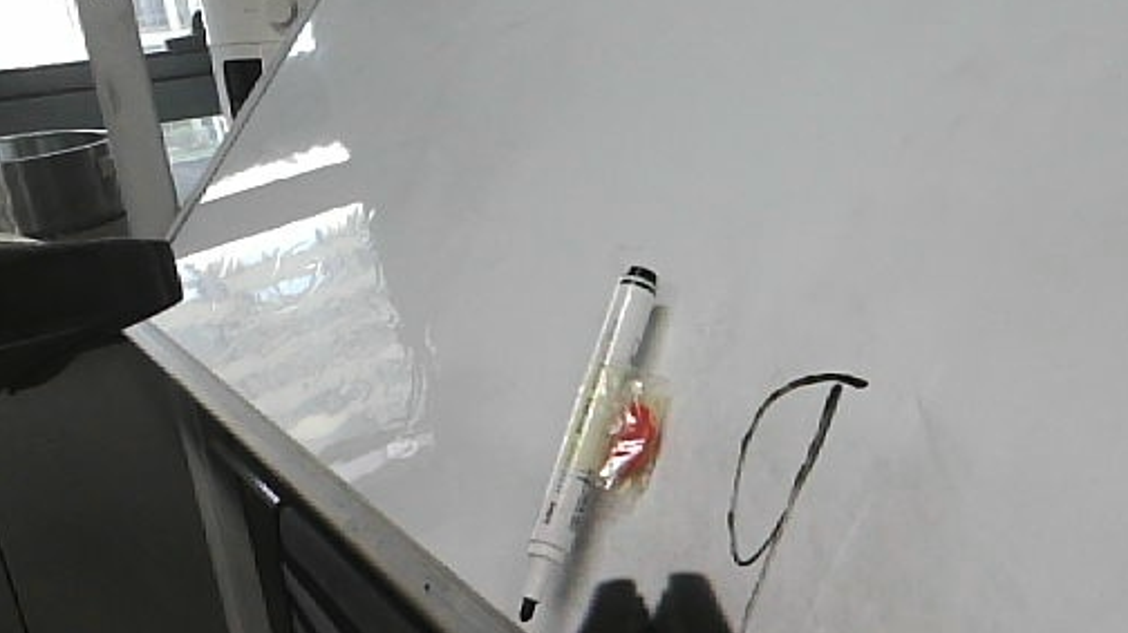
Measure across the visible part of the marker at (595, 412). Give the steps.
Real size ≈ 13.6 cm
Endpoints: (529, 618), (642, 266)
Size in pixels = √((642 − 529)² + (618 − 266)²) = 370 px
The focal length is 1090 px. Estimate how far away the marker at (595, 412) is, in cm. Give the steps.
Depth = focal length × real size ÷ size in pixels = 1090 × 13.6 ÷ 370 = 40.1 cm
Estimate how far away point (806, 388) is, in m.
0.360
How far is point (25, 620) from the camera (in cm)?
104.0
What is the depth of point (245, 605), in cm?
103.3
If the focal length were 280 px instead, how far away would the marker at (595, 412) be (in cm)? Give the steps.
Depth = focal length × real size ÷ size in pixels = 280 × 13.6 ÷ 370 = 10.3 cm
